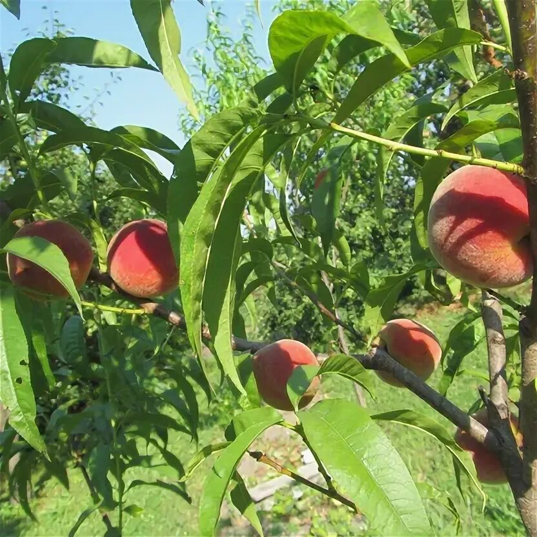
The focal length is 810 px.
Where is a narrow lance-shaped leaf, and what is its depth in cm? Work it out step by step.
Position in the image: (204, 237)
Opposite edges: (193, 347), (253, 130)
Size in the image = sqrt((253 - 193)^2 + (347 - 130)^2) = 225 px
Real size: about 11.5 cm
Distance from the camera = focal length * real size / size in the image = 810 * 11.5 / 225 = 41.4 cm
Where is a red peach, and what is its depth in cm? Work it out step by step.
Position in the image: (481, 226)
Opposite edges: (463, 166), (499, 287)
Size in the image = sqrt((499 - 463)^2 + (287 - 166)^2) = 126 px
Real size: about 7.9 cm
Distance from the camera = focal length * real size / size in the image = 810 * 7.9 / 126 = 50.8 cm
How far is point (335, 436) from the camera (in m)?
0.457
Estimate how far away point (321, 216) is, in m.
0.658
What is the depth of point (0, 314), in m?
0.545
